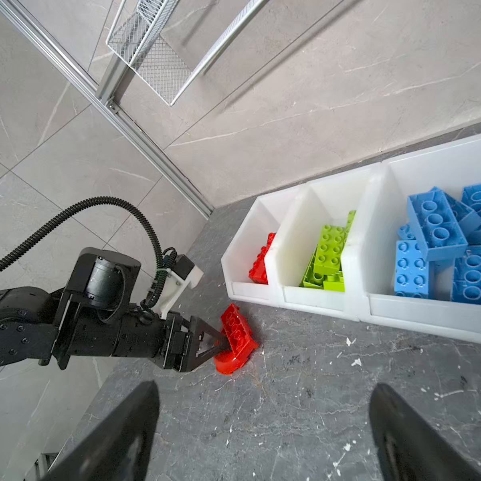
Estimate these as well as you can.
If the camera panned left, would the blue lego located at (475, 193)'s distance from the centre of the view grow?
yes
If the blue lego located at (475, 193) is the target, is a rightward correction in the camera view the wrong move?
no
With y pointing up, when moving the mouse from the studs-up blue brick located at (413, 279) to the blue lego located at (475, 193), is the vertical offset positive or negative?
positive
